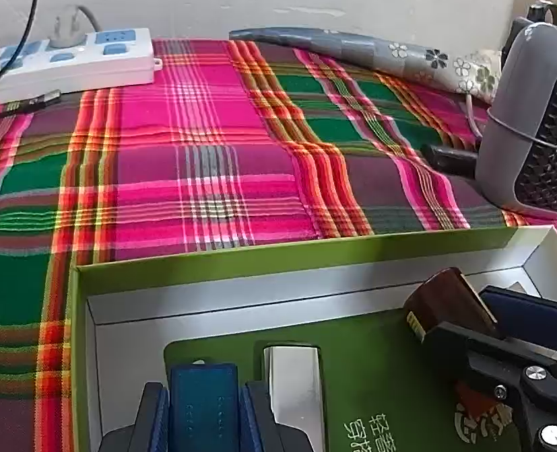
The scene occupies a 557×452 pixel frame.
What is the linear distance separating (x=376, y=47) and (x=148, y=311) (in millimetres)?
342

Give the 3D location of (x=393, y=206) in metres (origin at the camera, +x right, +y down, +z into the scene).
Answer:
(0.067, -0.012, 0.234)

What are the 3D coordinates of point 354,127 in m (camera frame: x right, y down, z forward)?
(0.057, -0.073, 0.298)

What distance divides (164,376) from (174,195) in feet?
0.323

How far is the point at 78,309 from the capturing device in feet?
0.370

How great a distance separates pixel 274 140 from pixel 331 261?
120 millimetres

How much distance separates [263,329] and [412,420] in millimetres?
69

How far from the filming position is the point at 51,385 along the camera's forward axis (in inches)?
4.81

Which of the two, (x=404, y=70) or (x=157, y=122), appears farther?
(x=404, y=70)

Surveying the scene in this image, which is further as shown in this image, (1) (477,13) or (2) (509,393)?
(1) (477,13)

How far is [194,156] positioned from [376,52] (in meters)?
0.248

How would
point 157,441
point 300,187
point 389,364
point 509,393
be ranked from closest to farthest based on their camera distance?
point 157,441 < point 509,393 < point 389,364 < point 300,187

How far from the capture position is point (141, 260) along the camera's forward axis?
127 millimetres

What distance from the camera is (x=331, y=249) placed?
0.153 metres

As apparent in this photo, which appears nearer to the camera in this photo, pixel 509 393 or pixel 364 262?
pixel 509 393

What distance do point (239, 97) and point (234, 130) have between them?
0.165 ft

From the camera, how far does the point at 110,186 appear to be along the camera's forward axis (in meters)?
0.200

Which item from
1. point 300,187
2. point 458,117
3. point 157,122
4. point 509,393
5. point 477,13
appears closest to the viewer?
point 509,393

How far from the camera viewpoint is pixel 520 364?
0.112 meters

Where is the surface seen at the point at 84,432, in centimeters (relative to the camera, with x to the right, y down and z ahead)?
(-5.0, 5.4, 9.1)

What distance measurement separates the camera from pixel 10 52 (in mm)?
275

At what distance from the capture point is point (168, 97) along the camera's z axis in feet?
0.927

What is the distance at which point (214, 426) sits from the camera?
0.358 ft
